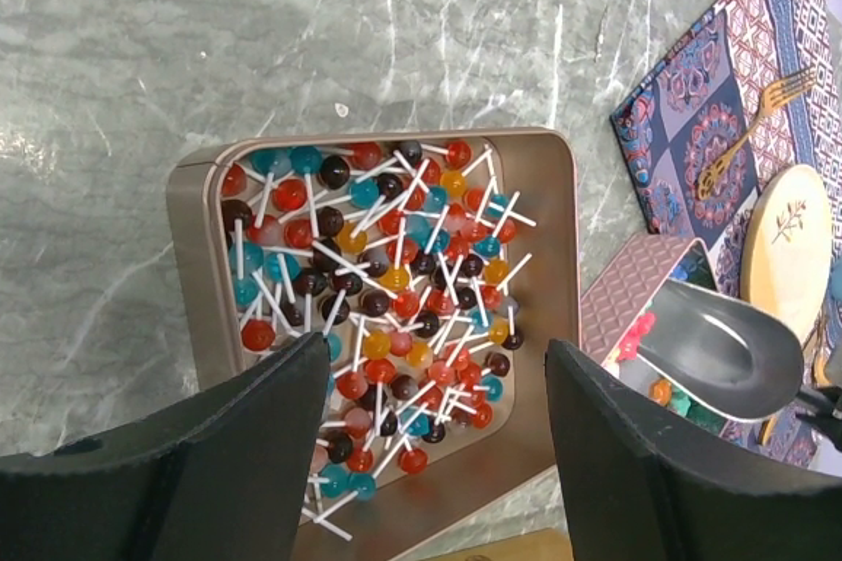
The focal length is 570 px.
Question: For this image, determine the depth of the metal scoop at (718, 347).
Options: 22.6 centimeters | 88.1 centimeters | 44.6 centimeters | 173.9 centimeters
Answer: 44.6 centimeters

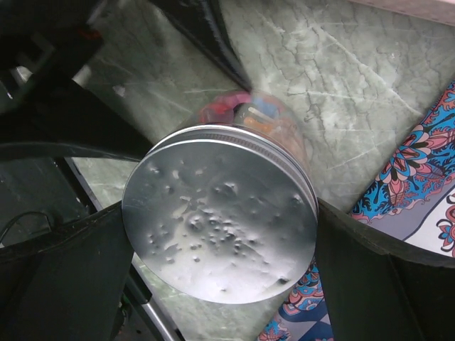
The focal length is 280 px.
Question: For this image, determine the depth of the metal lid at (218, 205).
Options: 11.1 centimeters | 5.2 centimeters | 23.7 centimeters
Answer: 11.1 centimeters

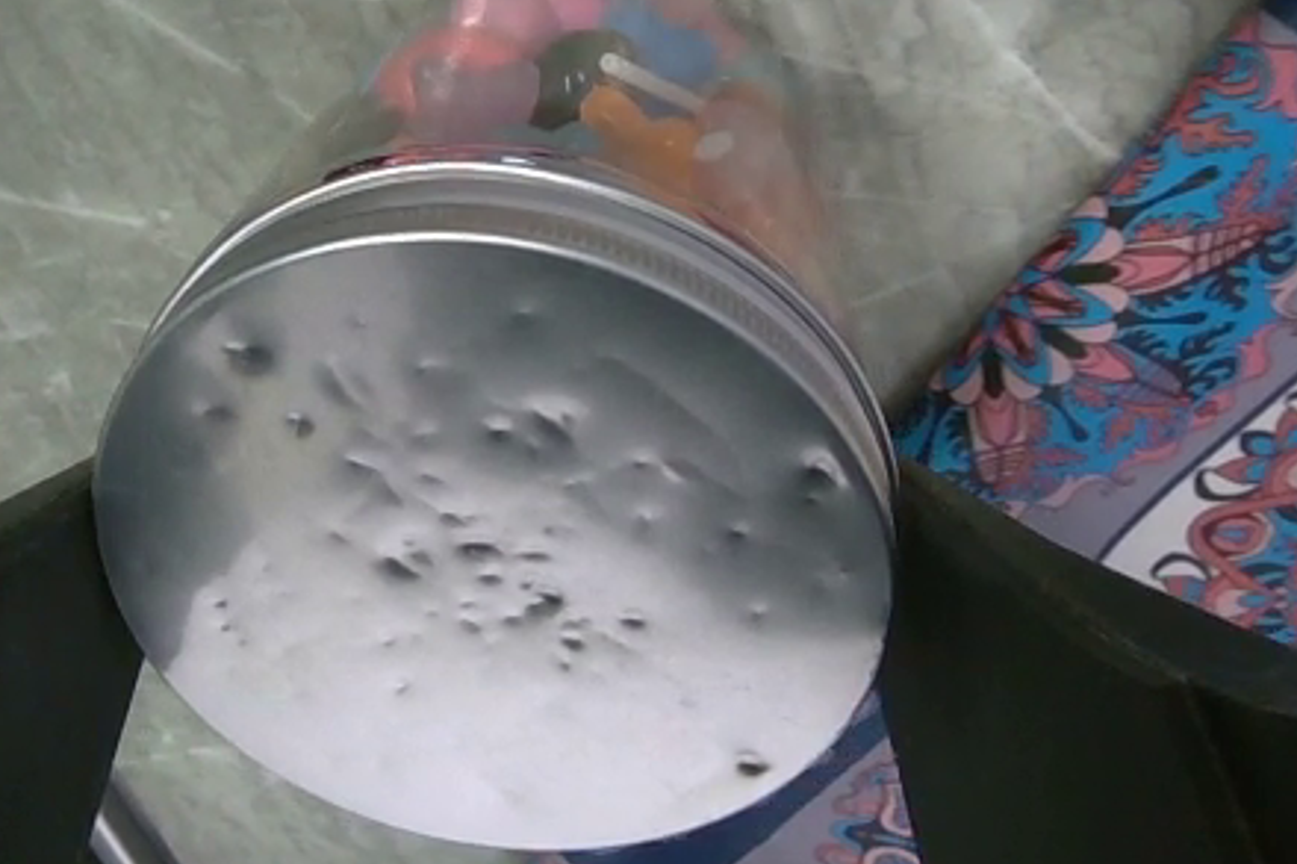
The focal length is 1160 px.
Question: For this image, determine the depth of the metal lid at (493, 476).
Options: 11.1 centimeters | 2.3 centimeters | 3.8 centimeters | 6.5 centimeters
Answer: 11.1 centimeters

